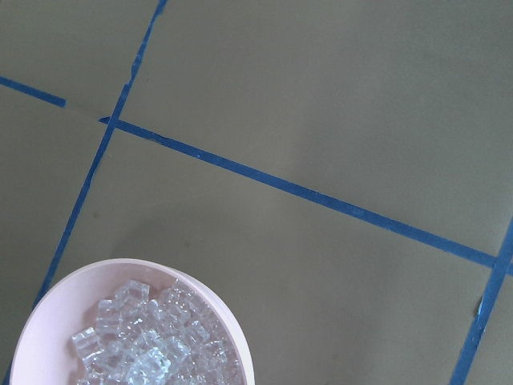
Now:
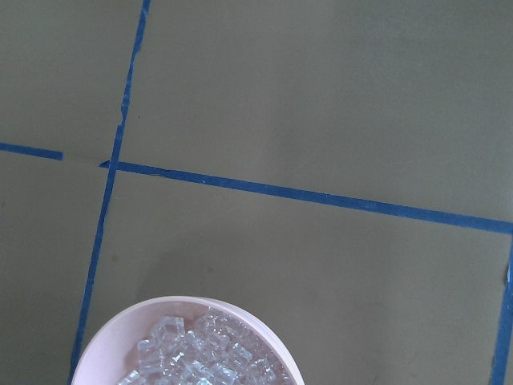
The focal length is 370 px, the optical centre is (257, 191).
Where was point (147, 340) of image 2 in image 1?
[110, 300]
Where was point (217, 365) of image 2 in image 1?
[173, 338]
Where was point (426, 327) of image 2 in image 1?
[387, 343]
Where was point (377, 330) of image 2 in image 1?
[338, 336]
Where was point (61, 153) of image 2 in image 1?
[64, 100]
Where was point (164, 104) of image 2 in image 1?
[175, 72]
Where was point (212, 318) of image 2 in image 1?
[178, 290]
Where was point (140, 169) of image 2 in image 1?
[138, 132]
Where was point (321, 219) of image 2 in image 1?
[306, 216]
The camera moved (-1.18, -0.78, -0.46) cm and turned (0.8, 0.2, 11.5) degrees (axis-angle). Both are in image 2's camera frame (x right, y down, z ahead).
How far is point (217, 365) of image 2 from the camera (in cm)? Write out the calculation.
Match in image 1: (173, 338)
Lens distortion: small
With the camera's turn undone = (173, 338) rotated by (-0.8, -0.2, -11.5) degrees = (203, 358)
Disparity in x = 203 - 217 = -14 px
Pixels from centre = 203 - 257 = -54 px
Depth = (focal length * move right - pixels from centre * move ahead) / disparity = (370 * (-1.18) - (-54) * (-0.46)) / (-14) = (-436.6 - 24.84) / (-14) = -461.44 / (-14) = 33.0 cm
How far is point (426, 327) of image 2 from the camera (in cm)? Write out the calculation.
Match in image 1: (387, 343)
Lens distortion: small
With the camera's turn undone = (387, 343) rotated by (-0.8, -0.2, -11.5) degrees = (415, 320)
Disparity in x = 415 - 426 = -11 px
Pixels from centre = 415 - 257 = 158 px
Depth = (focal length * move right - pixels from centre * move ahead) / disparity = (370 * (-1.18) - 158 * (-0.46)) / (-11) = (-436.6 - (-72.68)) / (-11) = -363.92 / (-11) = 33.1 cm
